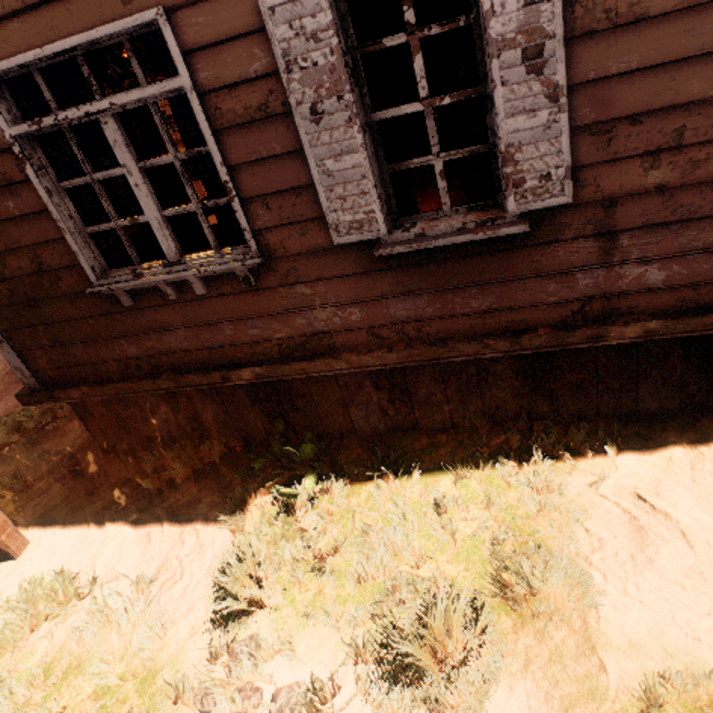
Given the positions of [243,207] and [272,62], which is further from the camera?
[243,207]

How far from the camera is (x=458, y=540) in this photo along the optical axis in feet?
10.4

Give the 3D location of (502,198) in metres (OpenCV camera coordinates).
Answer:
(0.91, -0.98, 2.87)

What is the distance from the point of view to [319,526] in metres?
3.50

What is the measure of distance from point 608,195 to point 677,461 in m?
1.86

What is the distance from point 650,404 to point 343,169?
9.19 ft

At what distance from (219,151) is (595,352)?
288 centimetres

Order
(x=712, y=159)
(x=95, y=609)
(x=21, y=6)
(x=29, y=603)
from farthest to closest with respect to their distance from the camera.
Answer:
(x=29, y=603) → (x=95, y=609) → (x=21, y=6) → (x=712, y=159)

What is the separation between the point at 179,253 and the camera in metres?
3.57

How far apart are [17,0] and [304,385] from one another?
3032 mm

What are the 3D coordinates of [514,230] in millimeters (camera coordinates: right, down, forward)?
(933, -748, 2738)

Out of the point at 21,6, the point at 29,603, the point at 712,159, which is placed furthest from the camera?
the point at 29,603

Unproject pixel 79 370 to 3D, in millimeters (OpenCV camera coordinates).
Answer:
(-2415, 105, 4466)

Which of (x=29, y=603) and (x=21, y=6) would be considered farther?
(x=29, y=603)

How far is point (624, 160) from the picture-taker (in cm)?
254

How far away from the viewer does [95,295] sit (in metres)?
3.93

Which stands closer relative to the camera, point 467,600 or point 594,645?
point 594,645

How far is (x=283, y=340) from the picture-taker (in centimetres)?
379

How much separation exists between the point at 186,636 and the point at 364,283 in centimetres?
252

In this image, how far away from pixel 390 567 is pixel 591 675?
124cm

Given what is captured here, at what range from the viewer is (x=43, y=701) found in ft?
10.0

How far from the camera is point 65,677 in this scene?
3.24 m

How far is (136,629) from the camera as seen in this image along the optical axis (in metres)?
3.35
